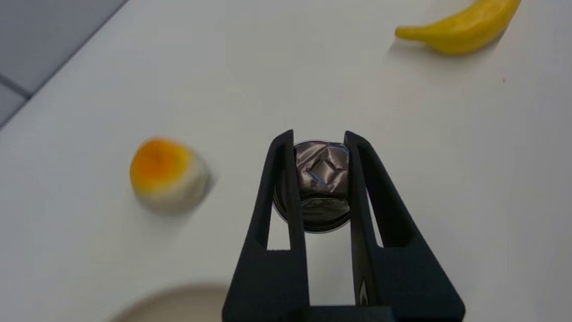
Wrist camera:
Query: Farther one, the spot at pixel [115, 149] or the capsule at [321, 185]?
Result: the spot at pixel [115, 149]
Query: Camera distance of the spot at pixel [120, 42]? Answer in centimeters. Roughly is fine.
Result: roughly 36 cm
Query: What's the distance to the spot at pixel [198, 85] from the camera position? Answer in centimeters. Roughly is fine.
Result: roughly 34 cm
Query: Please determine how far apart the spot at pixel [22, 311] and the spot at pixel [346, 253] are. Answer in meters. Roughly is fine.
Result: roughly 0.27 m
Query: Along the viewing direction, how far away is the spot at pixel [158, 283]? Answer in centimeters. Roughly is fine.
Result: roughly 28 cm
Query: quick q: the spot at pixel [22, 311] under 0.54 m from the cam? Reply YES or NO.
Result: YES
